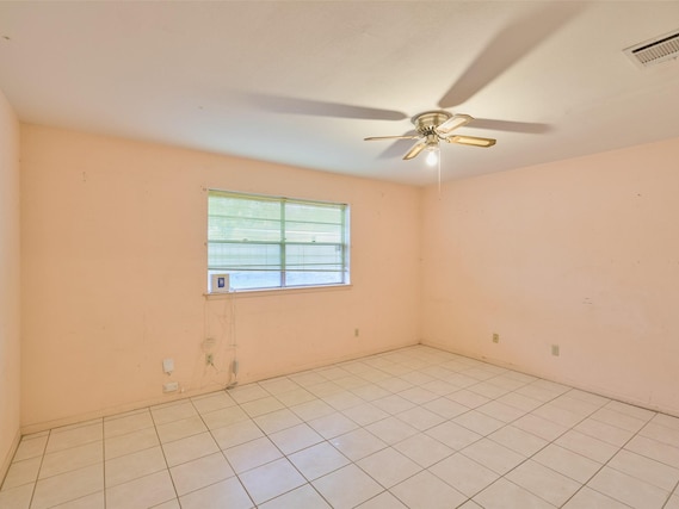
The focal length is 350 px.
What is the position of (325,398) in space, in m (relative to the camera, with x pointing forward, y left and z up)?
(3.30, 0.13, -1.36)

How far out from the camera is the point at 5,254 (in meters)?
2.30

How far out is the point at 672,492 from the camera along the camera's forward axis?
76.8 inches

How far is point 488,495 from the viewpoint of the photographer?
1.97m

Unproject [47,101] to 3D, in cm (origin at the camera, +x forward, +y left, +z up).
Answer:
(233, 187, 98)

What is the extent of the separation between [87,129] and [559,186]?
171 inches

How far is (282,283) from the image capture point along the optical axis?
403 cm

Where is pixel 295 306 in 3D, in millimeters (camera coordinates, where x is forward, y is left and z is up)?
(4022, 495, -600)

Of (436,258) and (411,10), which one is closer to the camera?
(411,10)

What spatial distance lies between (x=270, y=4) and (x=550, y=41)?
4.05ft

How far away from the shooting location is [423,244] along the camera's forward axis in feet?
16.9

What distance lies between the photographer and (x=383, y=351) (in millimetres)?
4783

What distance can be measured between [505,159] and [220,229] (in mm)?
3002

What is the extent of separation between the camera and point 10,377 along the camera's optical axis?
240cm

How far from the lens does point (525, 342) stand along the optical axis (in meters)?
3.89

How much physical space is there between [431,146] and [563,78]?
0.87 meters

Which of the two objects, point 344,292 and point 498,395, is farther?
point 344,292

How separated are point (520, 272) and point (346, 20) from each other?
3.44 meters

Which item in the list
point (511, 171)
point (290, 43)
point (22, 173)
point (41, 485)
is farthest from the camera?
point (511, 171)

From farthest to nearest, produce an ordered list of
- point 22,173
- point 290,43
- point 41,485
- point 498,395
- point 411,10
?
point 498,395 > point 22,173 > point 41,485 > point 290,43 > point 411,10

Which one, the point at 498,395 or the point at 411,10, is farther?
the point at 498,395

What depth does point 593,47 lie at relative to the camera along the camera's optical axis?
62.3 inches

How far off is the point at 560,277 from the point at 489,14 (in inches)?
121
